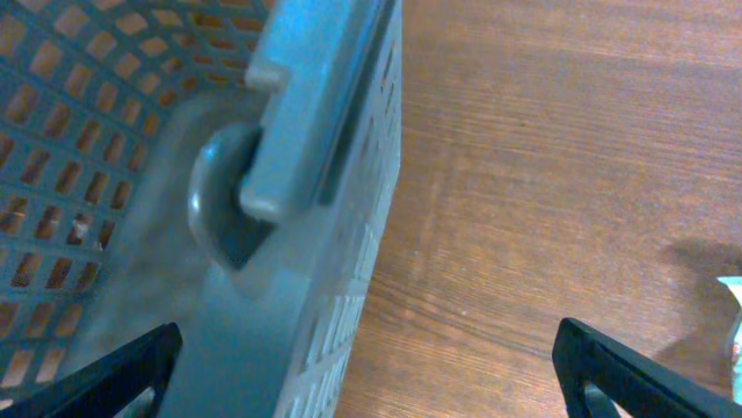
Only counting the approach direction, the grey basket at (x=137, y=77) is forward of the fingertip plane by 10.9 in.
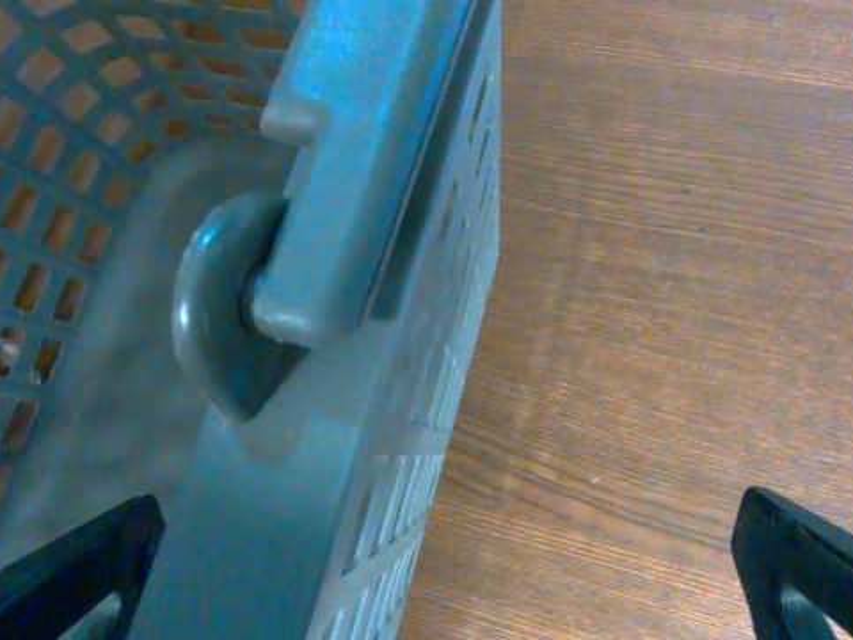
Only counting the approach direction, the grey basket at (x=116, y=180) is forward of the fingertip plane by 10.9 in.
